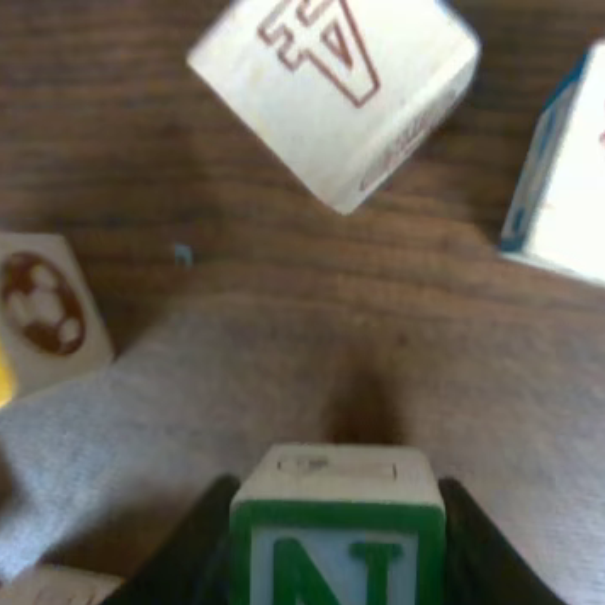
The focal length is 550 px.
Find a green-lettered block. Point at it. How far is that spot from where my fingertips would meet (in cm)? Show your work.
Where the fingertips would meet: pixel (332, 506), depth: about 9.5 cm
Green-lettered block: pixel (335, 515), depth: about 7.2 cm
Forward = object depth - fingertip depth = 7.2 - 9.5 = -2.3 cm
Right of the fingertips: about 0.0 cm
Down from the fingertips: about -0.7 cm
Distance = sqrt(forward^2 + right^2 + down^2) = sqrt((-2.3)^2 + 0.0^2 + (-0.7)^2) = 2.4 cm
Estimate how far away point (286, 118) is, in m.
0.08
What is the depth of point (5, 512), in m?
0.13
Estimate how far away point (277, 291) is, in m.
0.11
